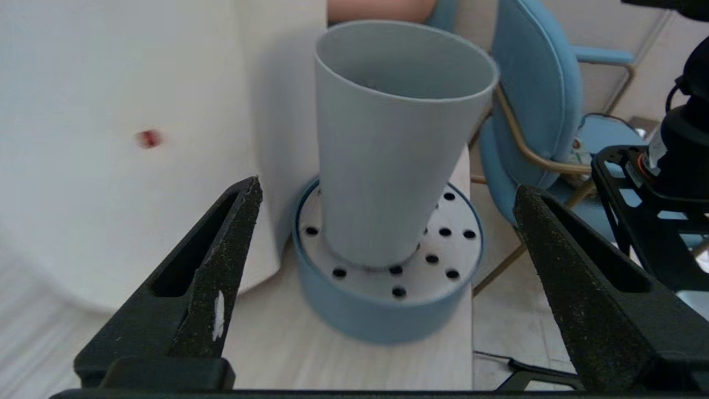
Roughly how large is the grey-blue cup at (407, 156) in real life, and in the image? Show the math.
Real span ≈ 12.4 cm
Opposite edges: (407, 22), (407, 259)
Apparent span = 259 − 22 = 237 px
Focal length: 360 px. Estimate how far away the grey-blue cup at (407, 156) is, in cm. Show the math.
Depth = focal length × real span ÷ apparent span = 360 × 12.4 ÷ 237 = 18.8 cm
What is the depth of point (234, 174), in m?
0.172
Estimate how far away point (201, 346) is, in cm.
7.8
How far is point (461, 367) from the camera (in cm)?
22.0
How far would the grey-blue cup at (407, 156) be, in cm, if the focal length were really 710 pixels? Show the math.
Depth = focal length × real span ÷ apparent span = 710 × 12.4 ÷ 237 = 37.1 cm
